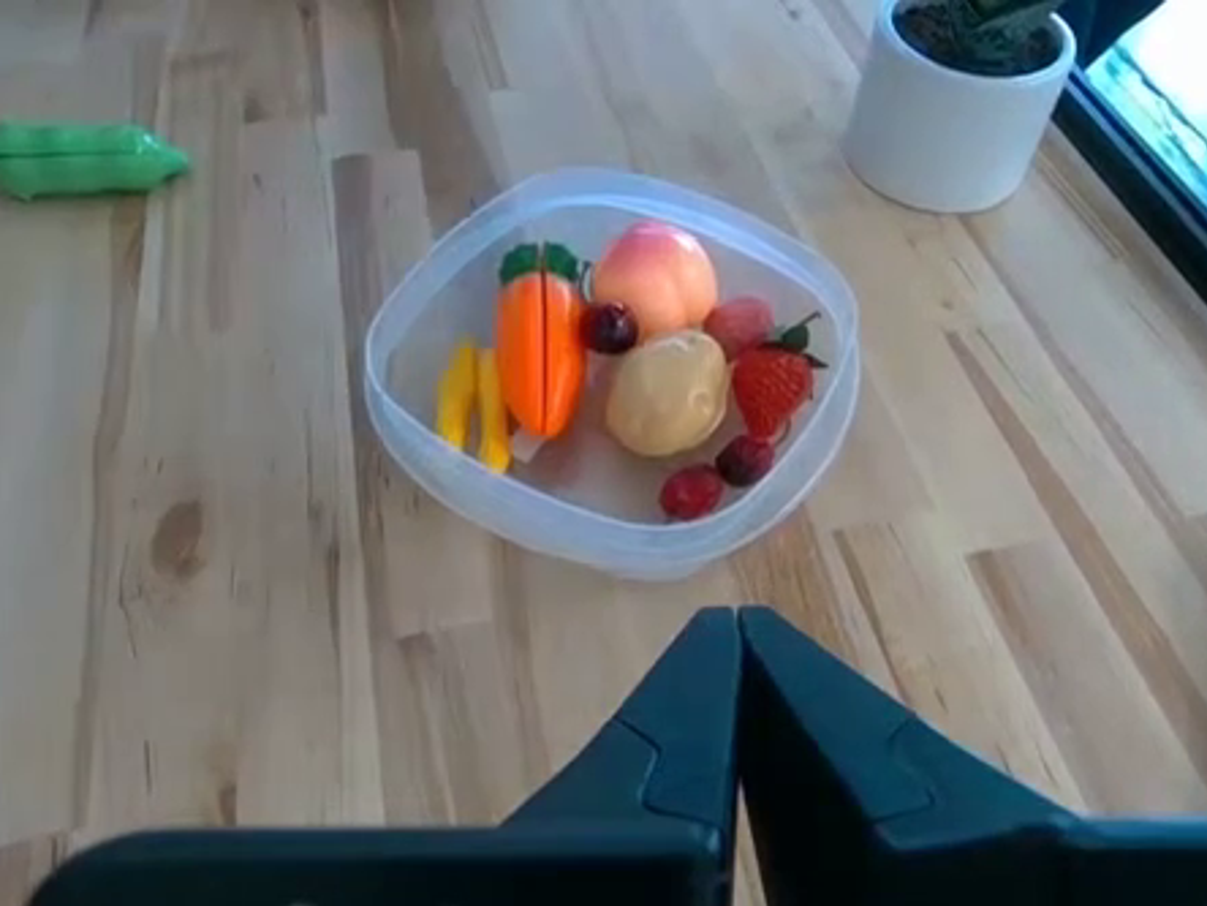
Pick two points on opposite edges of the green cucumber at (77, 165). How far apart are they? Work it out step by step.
Real span: about 3.4 cm
Edge pixels: (77, 123), (77, 197)
Apparent span = 197 - 123 = 74 px
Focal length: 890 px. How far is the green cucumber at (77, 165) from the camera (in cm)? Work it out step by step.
Distance from the camera = focal length * real span / apparent span = 890 * 3.4 / 74 = 40.9 cm
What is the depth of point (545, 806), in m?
0.061
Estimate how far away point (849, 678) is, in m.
0.084
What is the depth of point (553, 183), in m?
0.430
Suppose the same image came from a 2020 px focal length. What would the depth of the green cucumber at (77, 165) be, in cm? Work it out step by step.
Distance from the camera = focal length * real span / apparent span = 2020 * 3.4 / 74 = 92.8 cm
